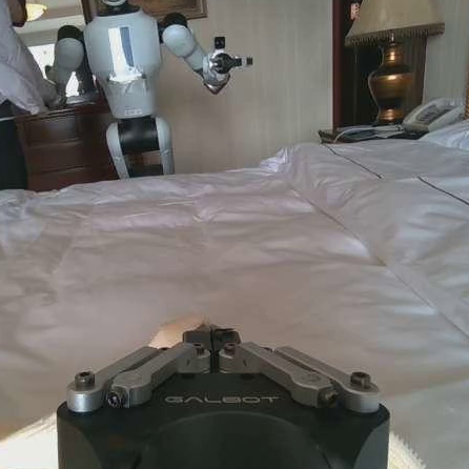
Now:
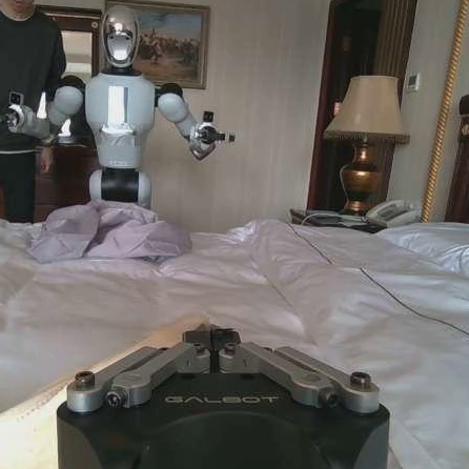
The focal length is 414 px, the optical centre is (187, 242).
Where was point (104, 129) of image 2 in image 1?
[112, 78]
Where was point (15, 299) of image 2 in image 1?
[59, 267]
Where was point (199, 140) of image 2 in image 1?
[214, 70]
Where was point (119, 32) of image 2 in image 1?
out of view
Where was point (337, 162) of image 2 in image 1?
[361, 71]
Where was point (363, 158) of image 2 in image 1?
[392, 59]
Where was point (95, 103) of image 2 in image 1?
[97, 51]
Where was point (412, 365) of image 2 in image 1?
out of view
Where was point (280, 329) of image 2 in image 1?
[342, 256]
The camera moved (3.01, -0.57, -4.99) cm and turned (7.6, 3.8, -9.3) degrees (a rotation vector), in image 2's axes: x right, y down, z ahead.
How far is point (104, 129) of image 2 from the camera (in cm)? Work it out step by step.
Match in image 1: (112, 78)
Lens distortion: small
With the camera's turn undone = (112, 78) rotated by (-7.6, -3.8, 9.3) degrees = (110, 125)
Shift in x = 110 − 104 = 6 px, too small to triangulate
Estimated depth ≈ 168.7 cm
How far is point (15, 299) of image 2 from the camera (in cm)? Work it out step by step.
Match in image 1: (59, 267)
Lens distortion: small
With the camera's turn undone = (59, 267) rotated by (-7.6, -3.8, 9.3) degrees = (19, 300)
Shift in x = 19 − 15 = 4 px, too small to triangulate
Estimated depth ≈ 78.0 cm
